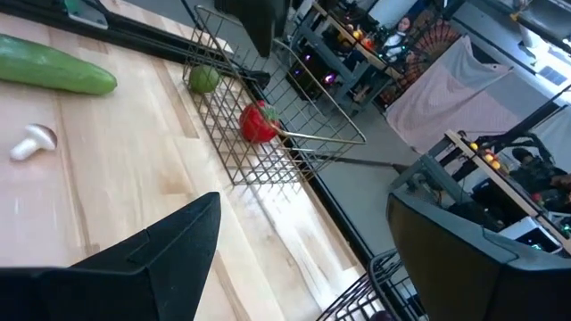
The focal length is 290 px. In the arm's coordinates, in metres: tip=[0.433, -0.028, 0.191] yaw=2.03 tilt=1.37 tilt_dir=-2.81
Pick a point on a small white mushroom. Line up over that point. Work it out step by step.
Small white mushroom: at (40, 139)
Going straight down, the gripper lands: below the image
Offset right in the image: about -0.169 m
Offset up in the image: about 0.150 m
Image right, in the arm's axes = (cos(yaw), sin(yaw)) = (cos(2.03), sin(2.03)) = (-0.443, 0.896)
Image up, in the arm's axes = (-sin(yaw), cos(yaw)) = (-0.896, -0.443)
Move = offset right * image right + offset up * image up = -0.169 * (-0.443, 0.896) + 0.150 * (-0.896, -0.443) = (-0.060, -0.218) m
Target = tip + move = (0.433, -0.028) + (-0.060, -0.218) = (0.373, -0.246) m
Distance to move = sqrt((-0.060)^2 + (-0.218)^2) = 0.226 m
Lined up before moving (within 0.02 m)? 0.226 >= 0.02, so no
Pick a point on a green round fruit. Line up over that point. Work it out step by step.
Green round fruit: at (205, 77)
Going straight down, the gripper lands: below the image
Offset right in the image: about -0.077 m
Offset up in the image: about 0.404 m
Image right, in the arm's axes = (cos(yaw), sin(yaw)) = (cos(2.03), sin(2.03)) = (-0.443, 0.896)
Image up, in the arm's axes = (-sin(yaw), cos(yaw)) = (-0.896, -0.443)
Move = offset right * image right + offset up * image up = -0.077 * (-0.443, 0.896) + 0.404 * (-0.896, -0.443) = (-0.328, -0.248) m
Target = tip + move = (0.433, -0.028) + (-0.328, -0.248) = (0.105, -0.276) m
Distance to move = sqrt((-0.328)^2 + (-0.248)^2) = 0.411 m
Lined up before moving (within 0.02 m)? 0.411 >= 0.02, so no
